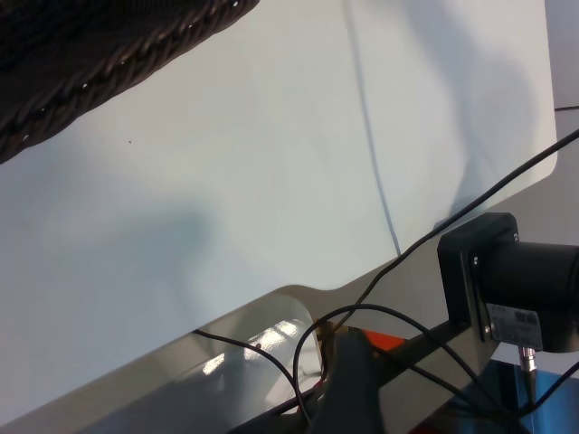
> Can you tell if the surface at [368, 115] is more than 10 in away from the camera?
yes
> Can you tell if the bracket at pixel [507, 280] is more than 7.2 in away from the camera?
yes
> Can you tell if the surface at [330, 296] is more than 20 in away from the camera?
no
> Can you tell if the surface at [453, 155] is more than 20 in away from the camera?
no
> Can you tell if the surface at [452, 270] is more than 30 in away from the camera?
no
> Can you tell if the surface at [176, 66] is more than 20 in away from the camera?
no
